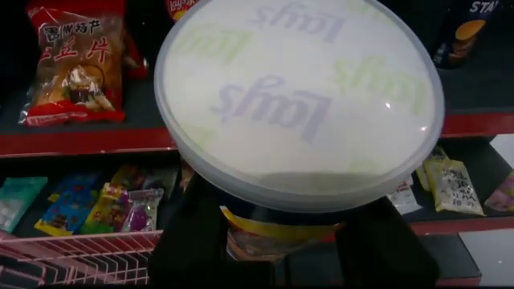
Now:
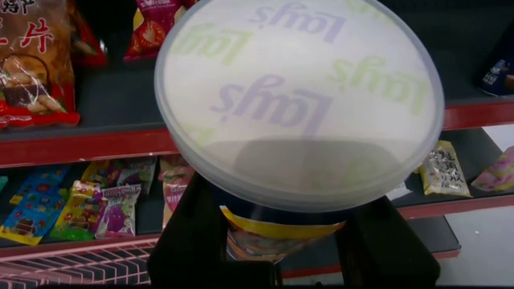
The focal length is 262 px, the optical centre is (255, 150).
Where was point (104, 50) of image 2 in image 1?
[145, 66]
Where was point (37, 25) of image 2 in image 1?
[99, 42]
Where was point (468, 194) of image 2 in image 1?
[481, 213]
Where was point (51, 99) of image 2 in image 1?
[105, 99]
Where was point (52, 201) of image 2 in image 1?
[84, 201]
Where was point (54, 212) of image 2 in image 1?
[85, 210]
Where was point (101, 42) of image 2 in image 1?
[144, 60]
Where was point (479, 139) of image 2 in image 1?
[490, 158]
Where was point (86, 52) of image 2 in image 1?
[132, 65]
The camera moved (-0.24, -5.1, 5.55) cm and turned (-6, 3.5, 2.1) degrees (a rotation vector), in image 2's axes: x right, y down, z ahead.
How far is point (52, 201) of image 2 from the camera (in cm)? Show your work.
Match in image 1: (84, 201)
Lens distortion: small
With the camera's turn undone = (84, 201) rotated by (6, -3.5, -2.1) degrees = (65, 181)
Shift in y = 181 - 201 = -20 px
Pixels from centre = 181 - 150 = 31 px
Depth = (focal length · move down - pixels from centre · move ahead) / shift = (262 · (-5.1) - 31 · 5.55) / (-20) = (-1336.2 - 172.05) / (-20) = -1508.25 / (-20) = 75.4 cm
